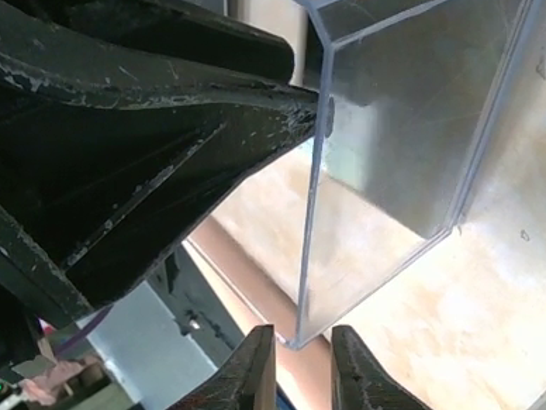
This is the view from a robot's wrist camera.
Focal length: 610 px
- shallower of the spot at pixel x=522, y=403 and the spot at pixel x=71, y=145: The spot at pixel x=71, y=145
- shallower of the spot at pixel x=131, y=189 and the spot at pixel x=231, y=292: The spot at pixel x=131, y=189
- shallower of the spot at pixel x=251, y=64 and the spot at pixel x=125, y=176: The spot at pixel x=125, y=176
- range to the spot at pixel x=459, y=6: 118 millimetres
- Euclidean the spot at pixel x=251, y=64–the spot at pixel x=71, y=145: 63 millimetres
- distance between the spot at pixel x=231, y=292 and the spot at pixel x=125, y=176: 193 millimetres
